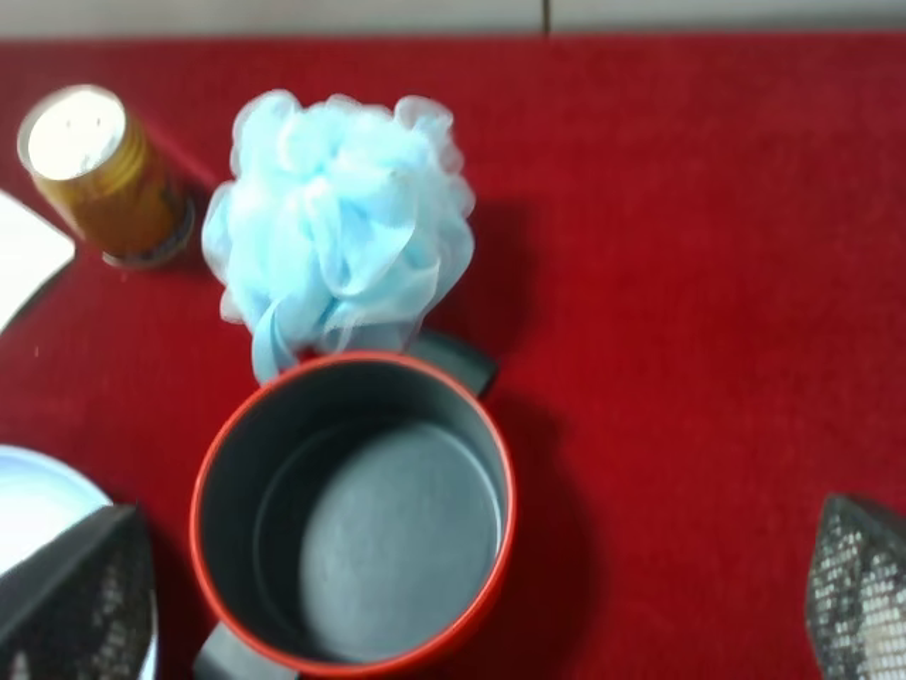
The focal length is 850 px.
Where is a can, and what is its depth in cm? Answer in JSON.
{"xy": [99, 170], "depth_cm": 45.1}
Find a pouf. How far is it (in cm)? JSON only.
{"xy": [341, 228], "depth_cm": 40.3}
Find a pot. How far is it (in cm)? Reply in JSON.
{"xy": [356, 517], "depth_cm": 44.1}
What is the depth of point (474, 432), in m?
0.421
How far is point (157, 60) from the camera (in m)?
0.597
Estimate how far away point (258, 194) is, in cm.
41.8
